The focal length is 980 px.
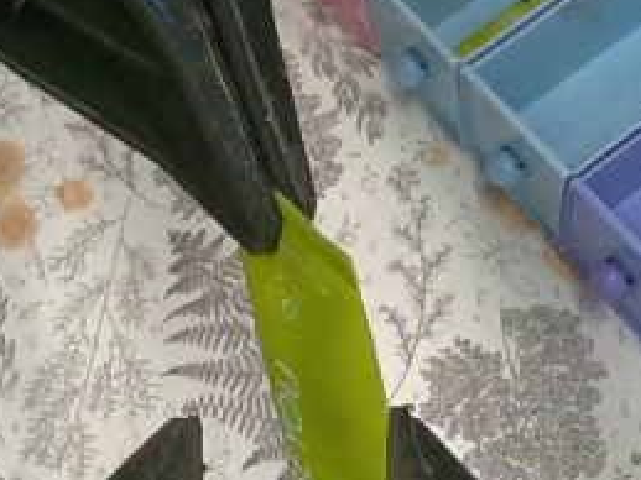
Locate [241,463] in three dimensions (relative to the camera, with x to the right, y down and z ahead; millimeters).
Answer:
(-39, 111, 475)

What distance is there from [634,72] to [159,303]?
280mm

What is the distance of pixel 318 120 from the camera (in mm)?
548

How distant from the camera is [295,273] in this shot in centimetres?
18.6

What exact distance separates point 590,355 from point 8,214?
32.9 cm

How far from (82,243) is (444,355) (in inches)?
8.26

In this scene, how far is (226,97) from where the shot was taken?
0.176 m

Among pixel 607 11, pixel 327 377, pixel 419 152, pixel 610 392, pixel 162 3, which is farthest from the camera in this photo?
pixel 419 152

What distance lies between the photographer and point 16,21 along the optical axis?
8.02 inches

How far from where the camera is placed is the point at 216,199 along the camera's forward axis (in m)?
0.188

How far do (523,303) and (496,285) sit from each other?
0.64 inches

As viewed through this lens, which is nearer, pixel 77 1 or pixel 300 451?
pixel 77 1

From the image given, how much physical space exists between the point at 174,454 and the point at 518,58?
0.392m

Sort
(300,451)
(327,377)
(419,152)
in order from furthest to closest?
1. (419,152)
2. (300,451)
3. (327,377)

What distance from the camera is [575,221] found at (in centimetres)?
44.4

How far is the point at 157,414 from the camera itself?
49.3 centimetres

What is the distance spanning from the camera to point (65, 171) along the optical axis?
56.2cm

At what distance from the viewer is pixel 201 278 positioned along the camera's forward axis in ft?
1.707

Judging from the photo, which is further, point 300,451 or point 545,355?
point 545,355

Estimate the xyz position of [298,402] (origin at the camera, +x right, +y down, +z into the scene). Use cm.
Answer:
(-0.5, 3.4, 20.2)

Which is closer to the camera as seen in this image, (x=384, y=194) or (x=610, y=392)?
(x=610, y=392)

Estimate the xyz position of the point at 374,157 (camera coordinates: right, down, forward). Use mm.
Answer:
(29, -44, 533)
